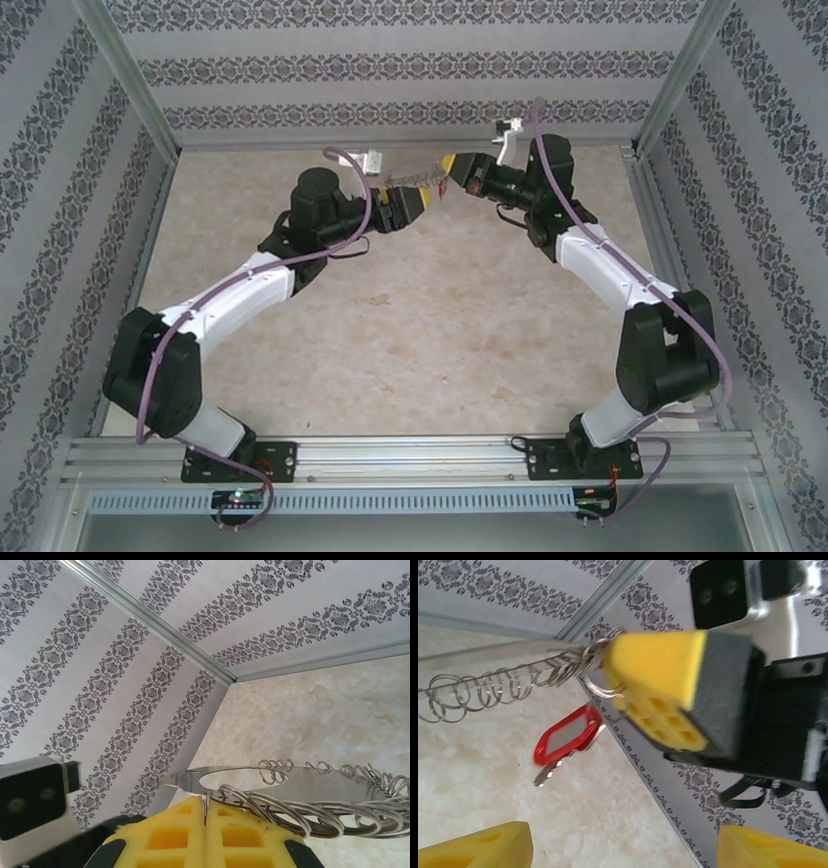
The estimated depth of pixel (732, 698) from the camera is 5.5 inches.
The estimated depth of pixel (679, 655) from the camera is 5.0 inches.
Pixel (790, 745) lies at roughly 5.4 inches from the camera.
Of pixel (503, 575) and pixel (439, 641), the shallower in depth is pixel (439, 641).
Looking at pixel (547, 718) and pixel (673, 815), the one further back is pixel (673, 815).
